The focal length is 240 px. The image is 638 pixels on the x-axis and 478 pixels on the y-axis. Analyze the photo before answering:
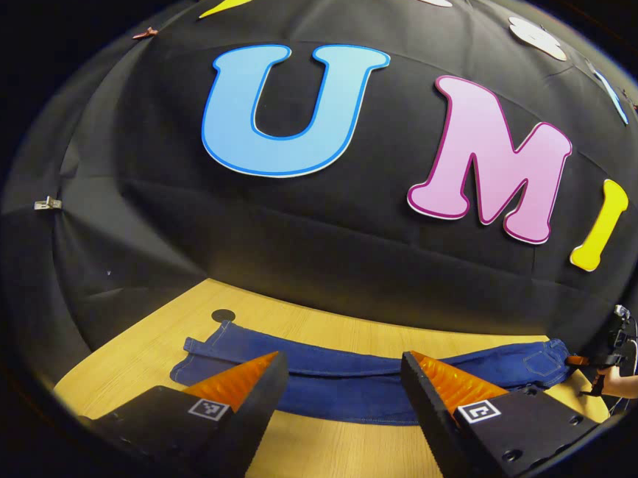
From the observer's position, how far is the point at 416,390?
9.7 cm

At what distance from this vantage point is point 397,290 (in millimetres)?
468

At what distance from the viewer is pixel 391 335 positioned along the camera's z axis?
50.1 cm

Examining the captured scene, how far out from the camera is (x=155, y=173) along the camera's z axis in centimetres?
43.8

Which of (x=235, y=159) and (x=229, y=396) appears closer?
(x=229, y=396)

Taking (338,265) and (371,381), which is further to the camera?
(338,265)

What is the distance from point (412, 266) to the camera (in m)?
0.429

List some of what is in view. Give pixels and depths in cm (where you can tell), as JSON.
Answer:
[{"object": "wooden table", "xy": [334, 458]}, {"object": "jeans", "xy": [356, 381], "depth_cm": 33.8}]

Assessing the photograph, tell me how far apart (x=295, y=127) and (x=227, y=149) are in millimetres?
133

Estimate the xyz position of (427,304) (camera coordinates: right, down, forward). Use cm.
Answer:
(24.2, 16.7, 47.2)

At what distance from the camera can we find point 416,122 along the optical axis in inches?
12.45

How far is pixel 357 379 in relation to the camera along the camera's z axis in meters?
0.342

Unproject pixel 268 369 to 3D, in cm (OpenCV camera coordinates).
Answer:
(-3.3, 8.9, 12.0)

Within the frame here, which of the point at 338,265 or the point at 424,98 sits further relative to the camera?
the point at 338,265

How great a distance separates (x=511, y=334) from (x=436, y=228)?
0.508m

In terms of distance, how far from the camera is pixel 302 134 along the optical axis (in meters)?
0.355

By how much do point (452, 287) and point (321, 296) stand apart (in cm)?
29.7

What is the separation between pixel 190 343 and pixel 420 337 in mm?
519
